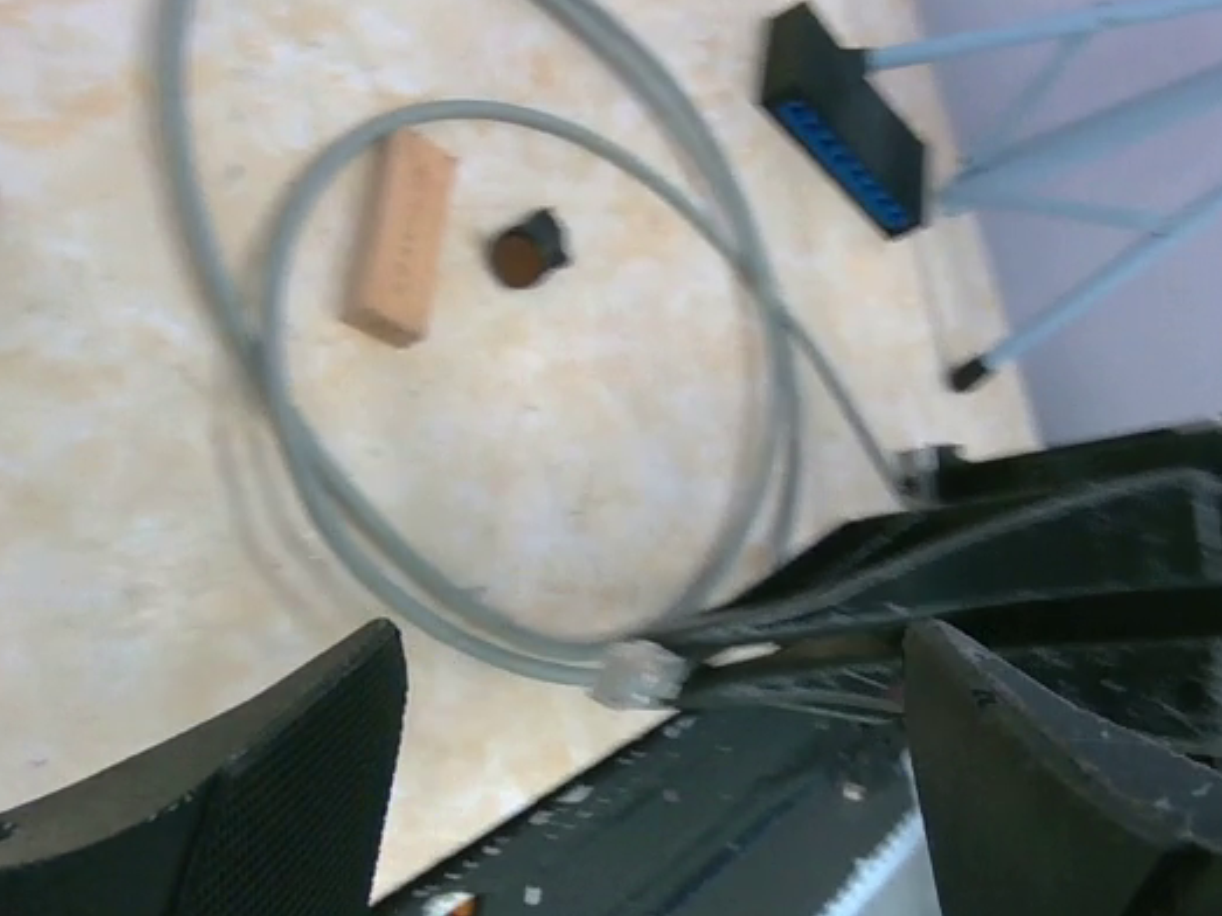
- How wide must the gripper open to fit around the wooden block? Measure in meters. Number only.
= 0.027
